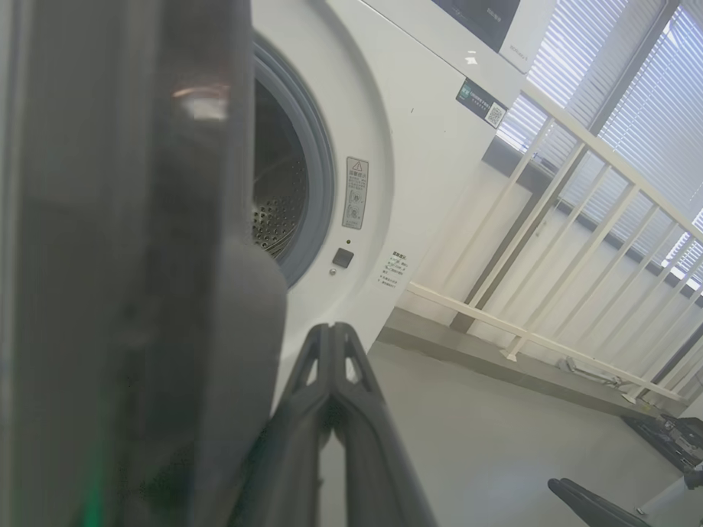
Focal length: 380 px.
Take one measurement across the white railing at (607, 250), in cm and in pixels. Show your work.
True span ≈ 79.2 cm
Edge pixels: (543, 348), (651, 185)
Span in the image = √((651 - 543)² + (348 - 185)²) = 196 px
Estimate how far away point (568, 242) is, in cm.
152.0
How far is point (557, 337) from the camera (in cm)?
173.9
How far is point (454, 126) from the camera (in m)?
0.403
